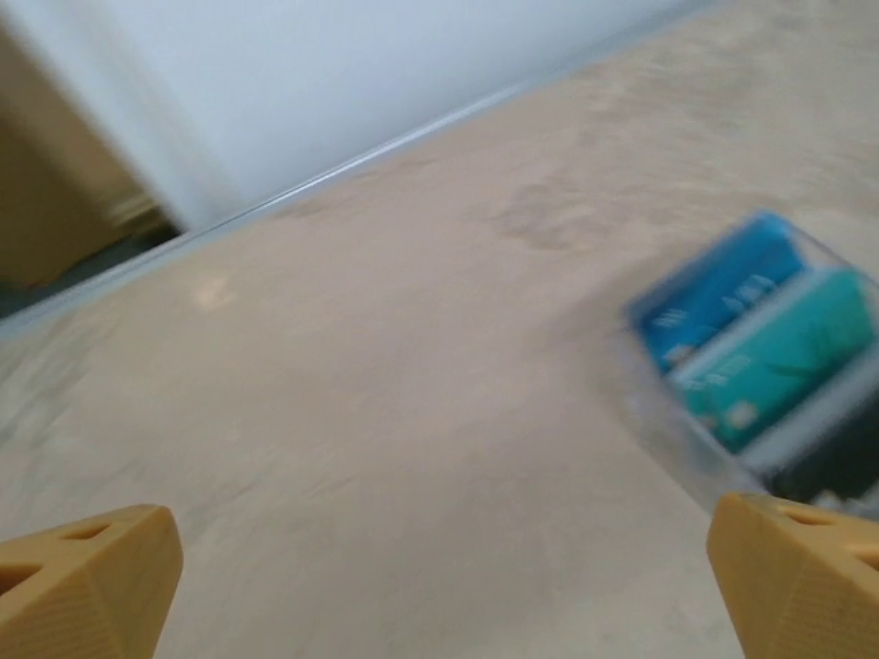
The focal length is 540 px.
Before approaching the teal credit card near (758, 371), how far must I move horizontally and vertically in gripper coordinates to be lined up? right: 0.129 meters, then down: 0.038 meters
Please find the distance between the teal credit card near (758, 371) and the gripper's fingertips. 0.177 meters
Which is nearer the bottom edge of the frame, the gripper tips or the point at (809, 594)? the point at (809, 594)
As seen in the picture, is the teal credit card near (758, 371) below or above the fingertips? above
